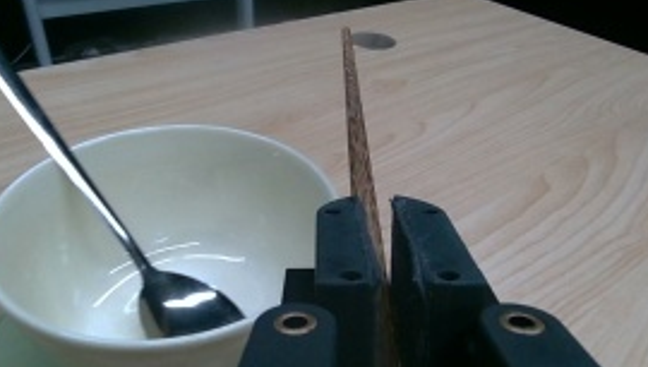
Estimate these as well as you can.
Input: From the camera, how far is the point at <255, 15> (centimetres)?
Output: 220.7cm
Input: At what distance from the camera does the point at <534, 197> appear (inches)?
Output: 13.1in
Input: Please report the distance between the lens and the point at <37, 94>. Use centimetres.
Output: 38.9cm
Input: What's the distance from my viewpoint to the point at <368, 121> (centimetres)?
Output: 39.8cm
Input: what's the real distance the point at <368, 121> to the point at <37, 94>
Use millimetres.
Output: 247mm
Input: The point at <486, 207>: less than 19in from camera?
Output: Yes
